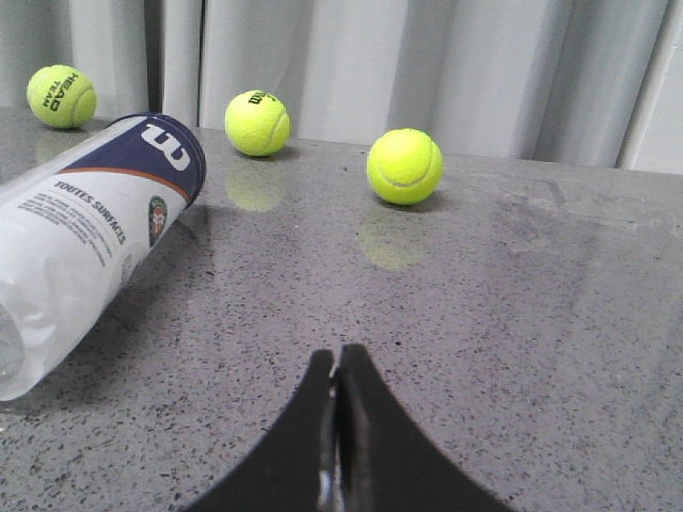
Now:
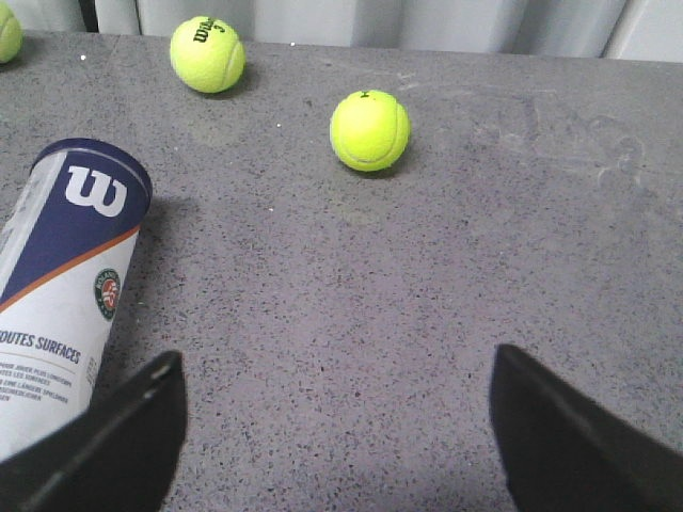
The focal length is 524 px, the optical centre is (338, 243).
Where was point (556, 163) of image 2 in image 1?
[589, 218]
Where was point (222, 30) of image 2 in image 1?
[273, 99]
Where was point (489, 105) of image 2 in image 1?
[515, 182]
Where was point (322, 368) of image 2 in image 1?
[358, 321]
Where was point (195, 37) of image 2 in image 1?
[250, 100]
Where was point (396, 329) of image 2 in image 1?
[438, 302]
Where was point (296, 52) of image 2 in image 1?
[333, 145]
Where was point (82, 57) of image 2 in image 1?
hidden
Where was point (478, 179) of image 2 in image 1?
[512, 220]
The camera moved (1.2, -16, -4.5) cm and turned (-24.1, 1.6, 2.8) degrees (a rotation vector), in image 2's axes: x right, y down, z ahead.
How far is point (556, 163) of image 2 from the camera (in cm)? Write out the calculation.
Same point in image 1: (589, 218)
Lens distortion: small
With the camera's turn undone = (589, 218) rotated by (24.1, -1.6, -2.8) degrees = (593, -34)
Disparity in y = -34 - 163 = -197 px
Pixels from centre = -34 - 243 = -277 px
Depth = (focal length * move down - pixels from centre * move ahead) / disparity = (524 * (-16) - (-277) * (-4.5)) / (-197) = (-8384 - 1246.5) / (-197) = -9630.5 / (-197) = 48.9 cm
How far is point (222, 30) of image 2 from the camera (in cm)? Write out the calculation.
Same point in image 1: (273, 99)
Lens distortion: small
With the camera's turn undone = (273, 99) rotated by (24.1, -1.6, -2.8) degrees = (225, -185)
Disparity in y = -185 - 30 = -215 px
Pixels from centre = -185 - 243 = -428 px
Depth = (focal length * move down - pixels from centre * move ahead) / disparity = (524 * (-16) - (-428) * (-4.5)) / (-215) = (-8384 - 1926) / (-215) = -10310 / (-215) = 48.0 cm
